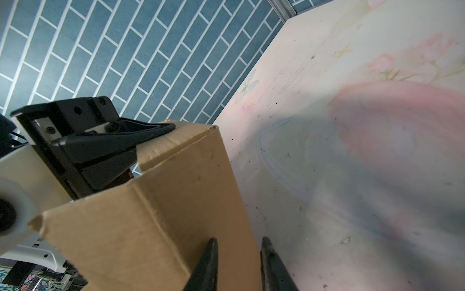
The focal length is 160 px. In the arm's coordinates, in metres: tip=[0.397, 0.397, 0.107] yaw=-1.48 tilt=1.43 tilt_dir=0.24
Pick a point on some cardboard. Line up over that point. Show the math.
Cardboard: pixel (131, 234)
Where the gripper would land: (234, 246)
Error right in the image ≈ -0.012 m
Error up in the image ≈ -0.007 m (measured parallel to the ground, though from here the point appears above the landing spot)
Image right, in the arm's axes = (cos(yaw), sin(yaw)) = (cos(-1.48), sin(-1.48)) = (0.091, -0.996)
Image up, in the arm's axes = (-sin(yaw), cos(yaw)) = (0.996, 0.091)
Move = error right × image right + error up × image up = -0.012 × (0.091, -0.996) + (-0.007) × (0.996, 0.091) = (-0.008, 0.011) m
Target = tip + move = (0.397, 0.397) + (-0.008, 0.011) = (0.389, 0.408) m
Length of the move = √((-0.008)² + 0.011²) = 0.014 m
Already lined up (within 0.02 m)? 0.014 < 0.02, so yes
